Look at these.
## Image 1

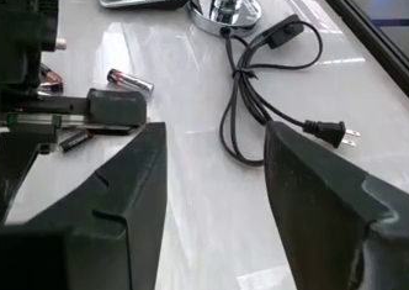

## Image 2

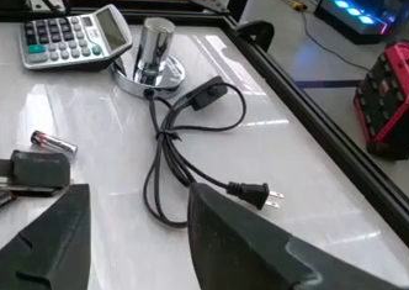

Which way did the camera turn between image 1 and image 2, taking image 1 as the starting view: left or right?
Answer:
Right.
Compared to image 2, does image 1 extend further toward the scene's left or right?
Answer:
Left.
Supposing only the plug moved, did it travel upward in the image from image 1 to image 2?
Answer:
No.
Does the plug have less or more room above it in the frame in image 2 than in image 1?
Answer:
More.
